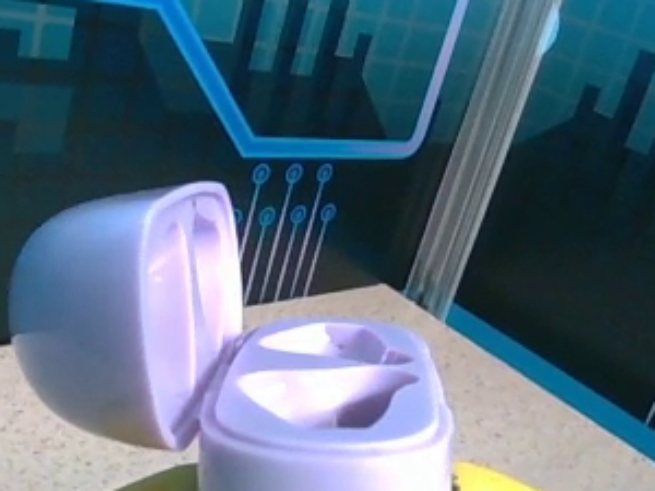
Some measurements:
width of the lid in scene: 2.4 cm.
